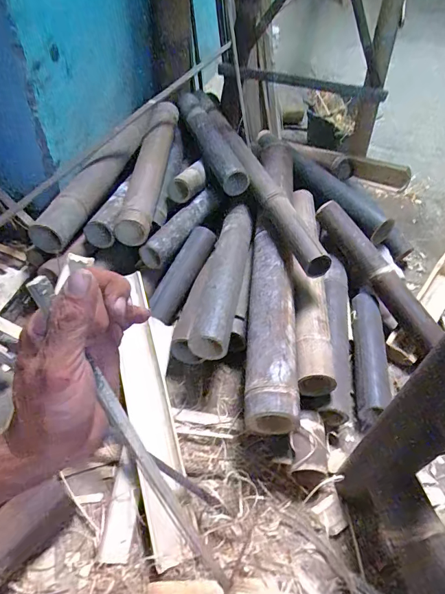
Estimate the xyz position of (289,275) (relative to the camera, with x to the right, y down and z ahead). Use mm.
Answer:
(122, -40, 708)

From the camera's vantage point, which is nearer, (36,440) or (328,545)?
(36,440)

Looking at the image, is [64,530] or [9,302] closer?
[64,530]

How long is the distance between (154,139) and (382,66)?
0.608 metres

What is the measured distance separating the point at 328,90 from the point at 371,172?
37.6cm

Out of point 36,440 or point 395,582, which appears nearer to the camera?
point 36,440

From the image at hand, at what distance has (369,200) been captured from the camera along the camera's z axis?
1.097m

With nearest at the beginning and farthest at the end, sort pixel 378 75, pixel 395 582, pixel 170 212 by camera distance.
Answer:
pixel 395 582 → pixel 170 212 → pixel 378 75

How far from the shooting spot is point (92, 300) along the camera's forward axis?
0.247 meters

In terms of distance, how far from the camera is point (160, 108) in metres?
1.006

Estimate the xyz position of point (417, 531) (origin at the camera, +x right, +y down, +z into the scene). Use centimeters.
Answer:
(23.2, 27.9, 46.2)

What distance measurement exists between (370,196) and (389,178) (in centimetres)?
6.8

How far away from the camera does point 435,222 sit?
112.0 centimetres

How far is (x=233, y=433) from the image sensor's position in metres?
0.662

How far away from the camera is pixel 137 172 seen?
0.872 metres

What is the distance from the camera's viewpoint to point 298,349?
661 millimetres

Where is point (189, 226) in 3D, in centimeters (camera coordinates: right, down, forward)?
(-7.4, -15.6, 85.8)

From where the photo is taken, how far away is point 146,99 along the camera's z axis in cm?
94.8

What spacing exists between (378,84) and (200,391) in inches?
35.51

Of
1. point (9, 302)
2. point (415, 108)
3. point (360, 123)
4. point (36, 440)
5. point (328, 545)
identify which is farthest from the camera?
point (415, 108)

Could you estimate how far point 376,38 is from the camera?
0.949m

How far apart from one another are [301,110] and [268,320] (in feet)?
3.304

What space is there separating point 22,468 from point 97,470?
0.415 m
